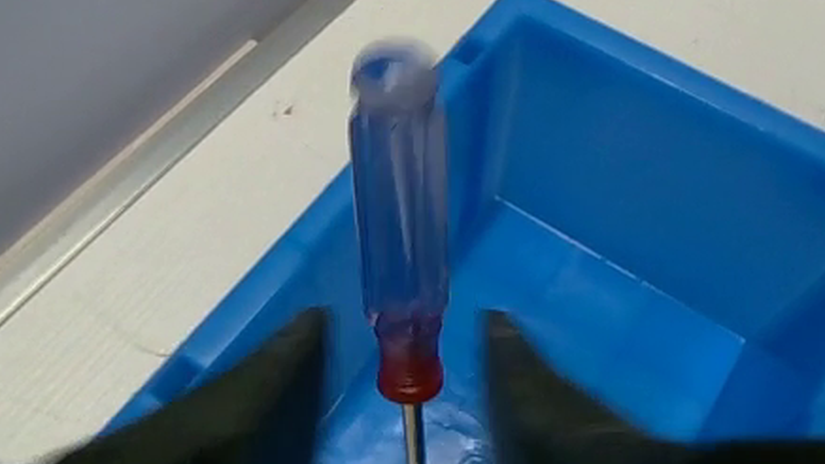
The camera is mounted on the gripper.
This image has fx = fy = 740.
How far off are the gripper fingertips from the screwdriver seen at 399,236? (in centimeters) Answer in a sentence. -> The straight-line distance between the gripper tips and the screwdriver seen at 399,236 is 3.4 cm.
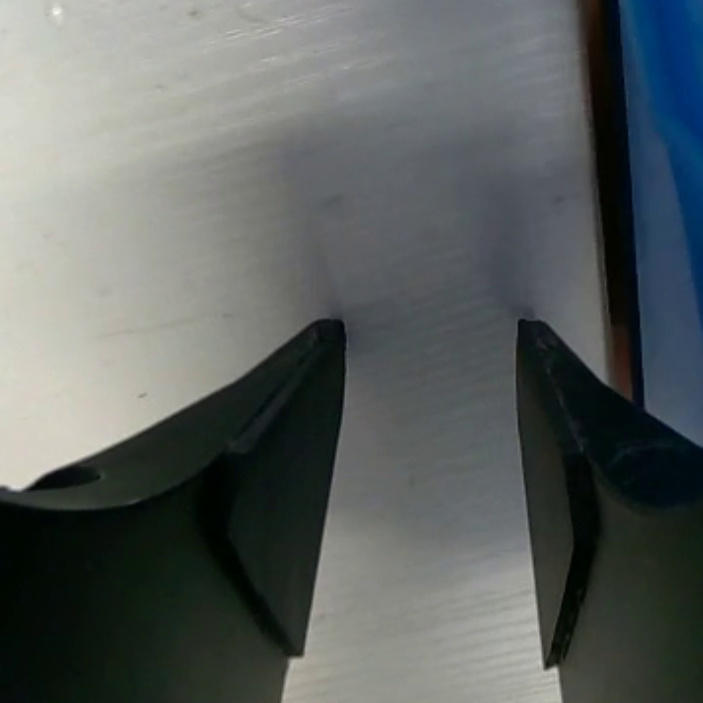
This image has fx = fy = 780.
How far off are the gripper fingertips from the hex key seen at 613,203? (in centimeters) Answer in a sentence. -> The straight-line distance between the gripper tips and the hex key seen at 613,203 is 4.3 cm.
